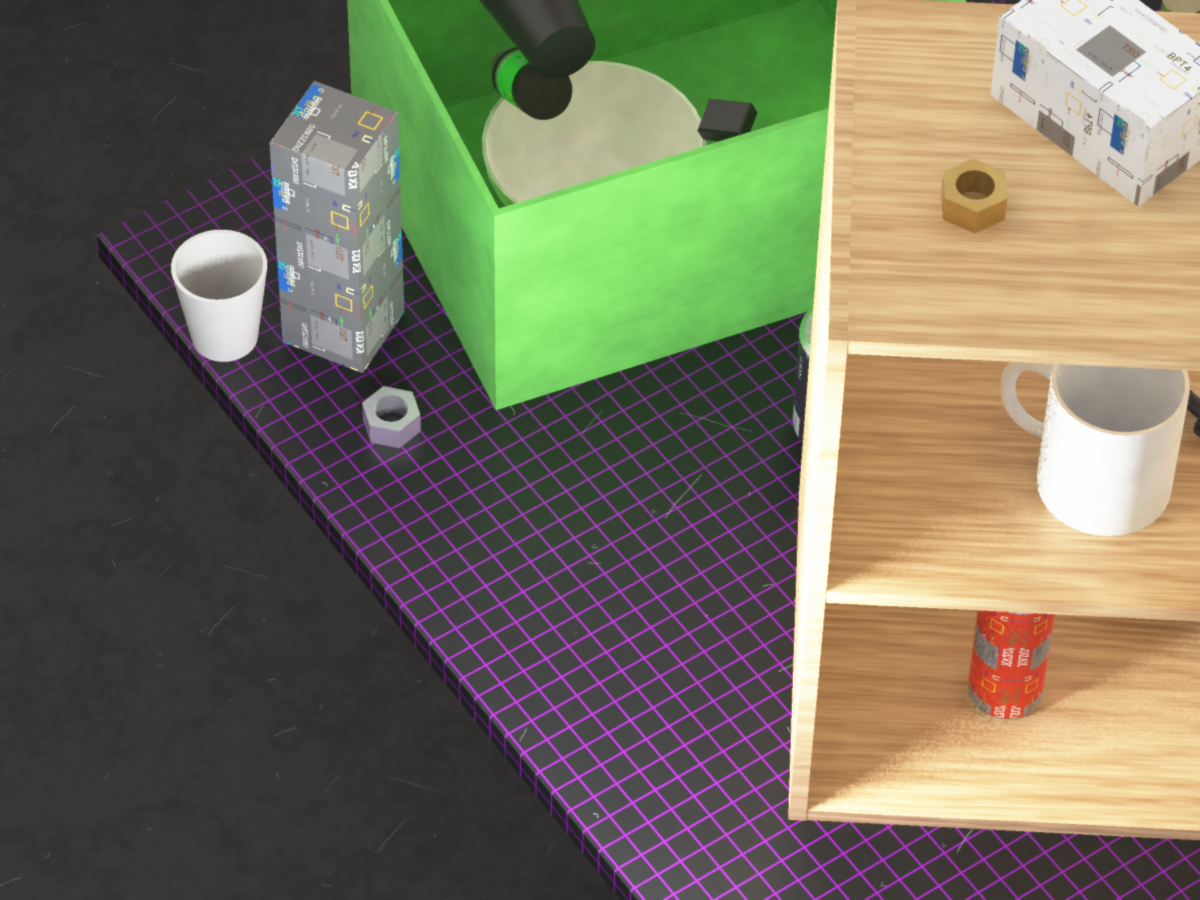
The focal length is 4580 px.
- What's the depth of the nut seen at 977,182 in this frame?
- 284 cm.
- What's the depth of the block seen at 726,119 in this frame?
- 347 cm.
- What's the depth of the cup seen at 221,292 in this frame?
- 345 cm.
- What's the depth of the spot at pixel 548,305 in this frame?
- 334 cm.
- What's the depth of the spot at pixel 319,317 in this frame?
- 340 cm.
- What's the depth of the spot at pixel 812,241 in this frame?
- 341 cm.
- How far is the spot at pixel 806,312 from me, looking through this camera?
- 347 cm.
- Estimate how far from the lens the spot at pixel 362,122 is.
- 328 cm.
